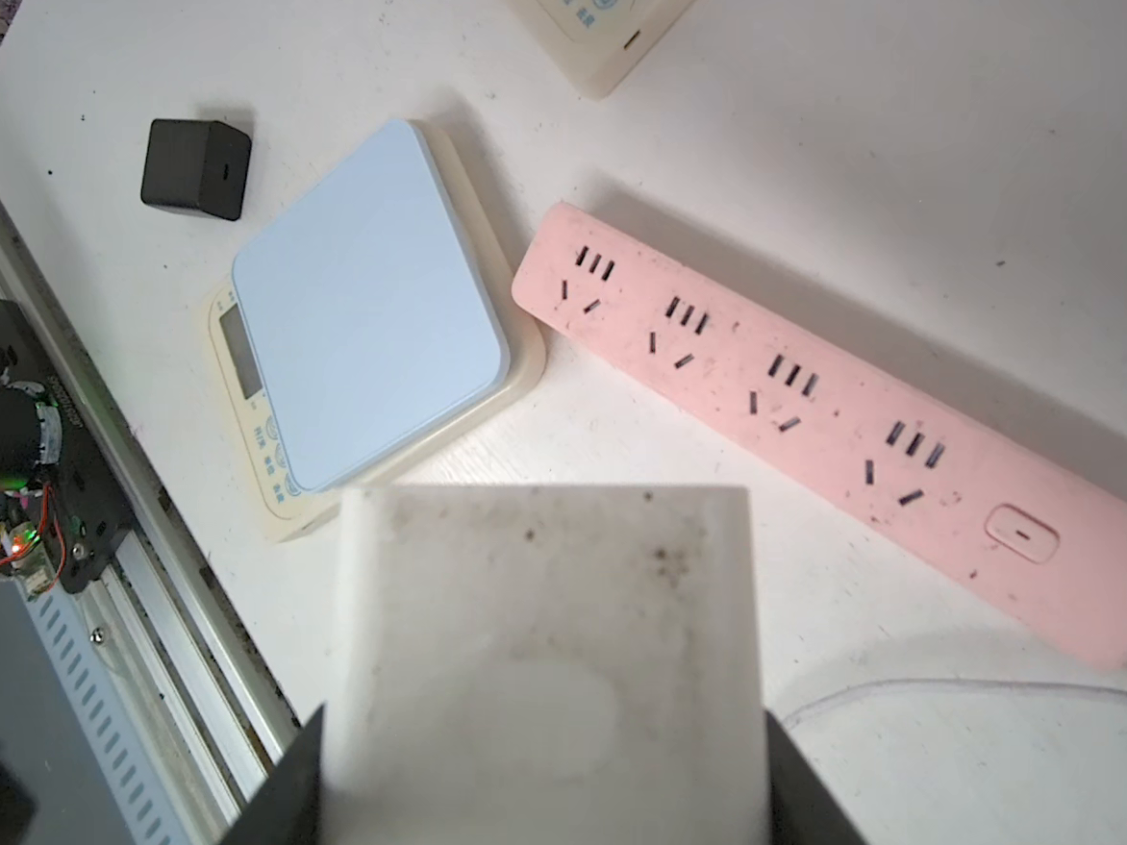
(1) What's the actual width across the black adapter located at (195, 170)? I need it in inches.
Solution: Looks like 2in.
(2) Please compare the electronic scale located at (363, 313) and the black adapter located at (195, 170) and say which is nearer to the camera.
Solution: It looks like the electronic scale is nearer.
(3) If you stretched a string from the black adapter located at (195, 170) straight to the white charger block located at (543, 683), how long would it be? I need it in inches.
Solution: Close to 14in.
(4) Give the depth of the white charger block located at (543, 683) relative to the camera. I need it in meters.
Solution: Maybe 0.07m.
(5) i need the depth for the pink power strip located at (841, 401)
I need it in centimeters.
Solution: Around 22cm.
